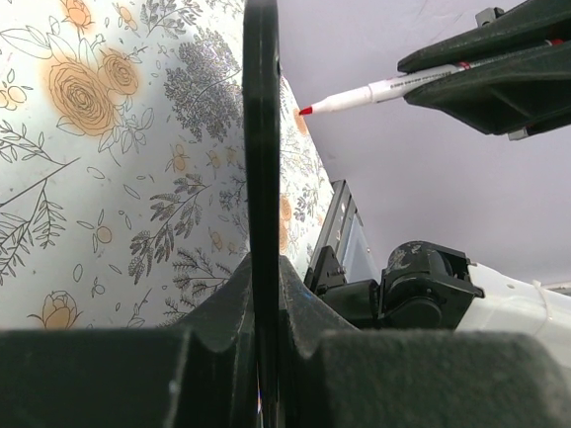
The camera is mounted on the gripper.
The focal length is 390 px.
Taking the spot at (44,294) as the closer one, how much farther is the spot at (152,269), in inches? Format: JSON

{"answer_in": 2.4}

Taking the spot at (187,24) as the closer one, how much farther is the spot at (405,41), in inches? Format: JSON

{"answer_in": 7.8}

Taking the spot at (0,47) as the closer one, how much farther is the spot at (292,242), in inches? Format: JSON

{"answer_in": 9.5}

